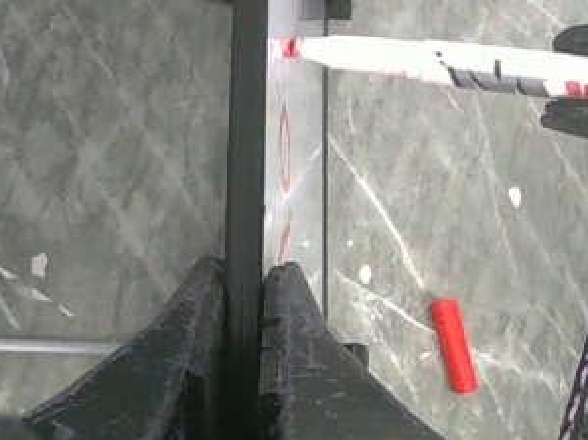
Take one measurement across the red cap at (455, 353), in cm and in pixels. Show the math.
Actual span ≈ 4.1 cm
Opposite edges: (442, 301), (465, 391)
Span in the image = √((465 − 442)² + (391 − 301)²) = 93 px
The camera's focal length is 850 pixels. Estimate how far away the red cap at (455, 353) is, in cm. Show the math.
Depth = focal length × actual span ÷ span in the image = 850 × 4.1 ÷ 93 = 37.5 cm
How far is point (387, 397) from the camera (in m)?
0.09
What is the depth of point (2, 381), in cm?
28.2
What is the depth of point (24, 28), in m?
0.31
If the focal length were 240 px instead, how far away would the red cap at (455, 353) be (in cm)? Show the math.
Depth = focal length × actual span ÷ span in the image = 240 × 4.1 ÷ 93 = 10.6 cm
